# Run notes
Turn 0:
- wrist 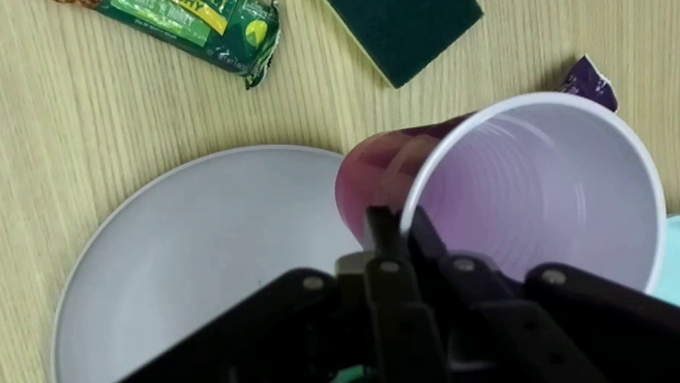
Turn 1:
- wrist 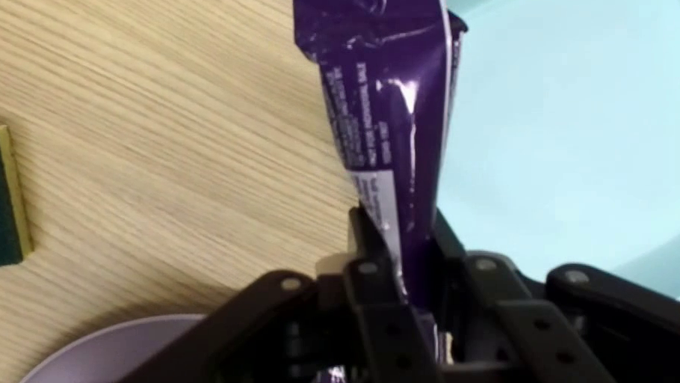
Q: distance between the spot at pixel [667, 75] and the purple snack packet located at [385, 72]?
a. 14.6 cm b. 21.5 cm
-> b
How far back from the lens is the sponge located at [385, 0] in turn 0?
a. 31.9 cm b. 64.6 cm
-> a
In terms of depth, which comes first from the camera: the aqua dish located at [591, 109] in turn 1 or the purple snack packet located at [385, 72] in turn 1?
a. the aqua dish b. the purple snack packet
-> b
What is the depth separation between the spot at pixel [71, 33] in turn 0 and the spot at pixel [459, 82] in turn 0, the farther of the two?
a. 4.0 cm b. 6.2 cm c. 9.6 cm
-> b
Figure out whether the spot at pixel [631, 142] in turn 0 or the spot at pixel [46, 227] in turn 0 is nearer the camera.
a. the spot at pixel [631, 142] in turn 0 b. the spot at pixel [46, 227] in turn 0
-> a
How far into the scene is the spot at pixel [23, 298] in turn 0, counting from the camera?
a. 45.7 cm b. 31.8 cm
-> b
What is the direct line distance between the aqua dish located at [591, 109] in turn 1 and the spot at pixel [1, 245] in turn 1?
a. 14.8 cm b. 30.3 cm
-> b
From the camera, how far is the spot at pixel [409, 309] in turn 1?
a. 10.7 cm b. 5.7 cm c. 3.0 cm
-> a
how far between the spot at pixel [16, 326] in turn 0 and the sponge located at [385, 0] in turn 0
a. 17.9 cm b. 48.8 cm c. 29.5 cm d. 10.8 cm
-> c
